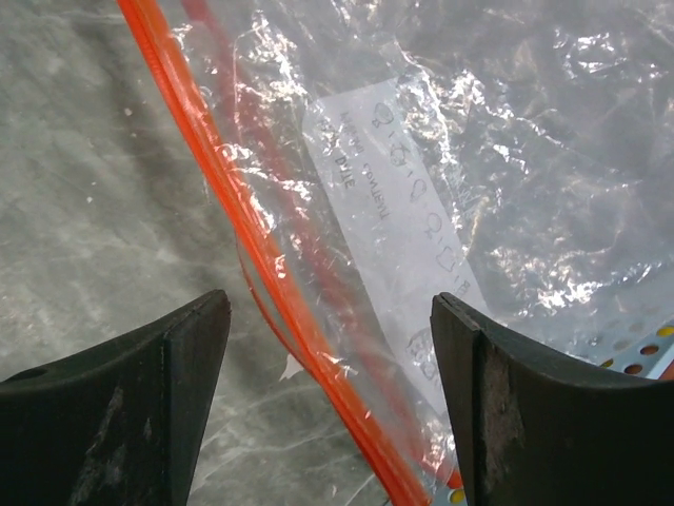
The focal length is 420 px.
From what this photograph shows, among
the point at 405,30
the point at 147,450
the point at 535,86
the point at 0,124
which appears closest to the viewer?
the point at 147,450

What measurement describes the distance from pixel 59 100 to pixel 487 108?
216 millimetres

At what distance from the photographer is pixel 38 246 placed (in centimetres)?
18.0

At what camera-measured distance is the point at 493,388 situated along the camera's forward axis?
0.294 feet

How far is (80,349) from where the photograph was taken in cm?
18.5

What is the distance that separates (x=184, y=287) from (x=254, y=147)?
76 millimetres

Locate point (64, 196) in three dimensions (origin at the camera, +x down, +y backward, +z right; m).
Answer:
(-0.024, -0.183, -0.125)

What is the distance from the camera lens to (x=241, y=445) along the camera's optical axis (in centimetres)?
20.9

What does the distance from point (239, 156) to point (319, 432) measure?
0.150 m

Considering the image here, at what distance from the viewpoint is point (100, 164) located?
188 millimetres

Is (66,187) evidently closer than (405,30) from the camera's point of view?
Yes

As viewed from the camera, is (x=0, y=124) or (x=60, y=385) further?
(x=0, y=124)

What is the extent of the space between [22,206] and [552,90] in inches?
11.57

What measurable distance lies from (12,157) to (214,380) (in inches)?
5.37

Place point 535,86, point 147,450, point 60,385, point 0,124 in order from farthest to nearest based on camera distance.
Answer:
1. point 535,86
2. point 0,124
3. point 147,450
4. point 60,385

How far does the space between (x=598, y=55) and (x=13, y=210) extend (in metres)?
0.349

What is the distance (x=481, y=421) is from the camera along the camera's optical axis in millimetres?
97

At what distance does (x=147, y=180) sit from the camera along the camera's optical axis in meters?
0.195

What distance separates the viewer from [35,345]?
7.06 inches

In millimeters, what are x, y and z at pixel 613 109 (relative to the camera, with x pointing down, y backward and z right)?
(-96, -279, 183)

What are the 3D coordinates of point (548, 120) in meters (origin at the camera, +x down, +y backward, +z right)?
(-0.080, -0.254, 0.126)

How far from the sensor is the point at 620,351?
0.712ft
